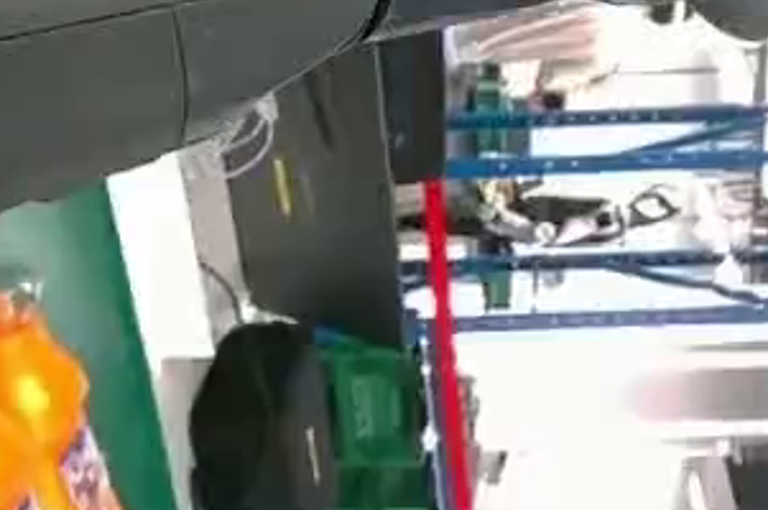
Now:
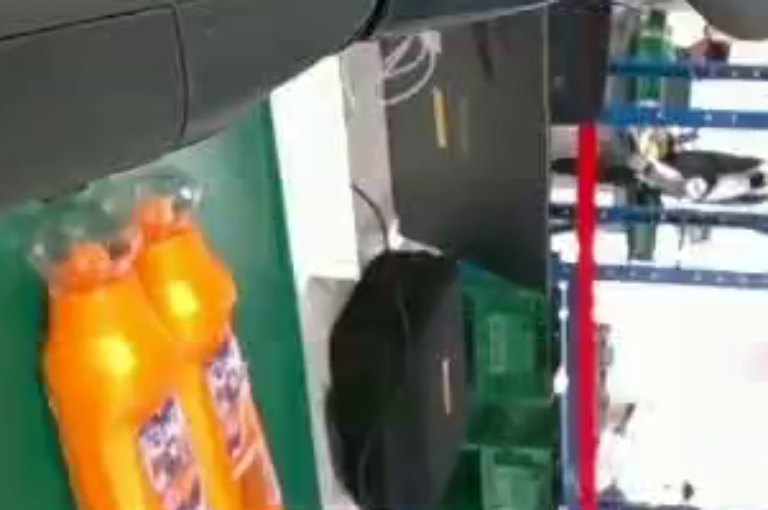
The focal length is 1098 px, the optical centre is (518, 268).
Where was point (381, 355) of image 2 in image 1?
[244, 430]
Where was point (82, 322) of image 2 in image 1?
out of view
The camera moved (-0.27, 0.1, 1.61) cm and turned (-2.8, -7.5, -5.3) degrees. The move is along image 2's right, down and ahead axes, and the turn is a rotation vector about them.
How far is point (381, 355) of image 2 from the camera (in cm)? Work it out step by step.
Match in image 1: (244, 430)
Lens distortion: small
Corrected for the turn = (244, 430) rotated by (2.8, 7.5, 5.3) degrees = (383, 354)
Disparity in x = 383 - 381 = 2 px, too small to triangulate
Depth ≈ 111.1 cm
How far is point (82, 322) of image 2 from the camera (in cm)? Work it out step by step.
Match in image 1: out of view, so can't triangulate
Depth ≈ 60.0 cm
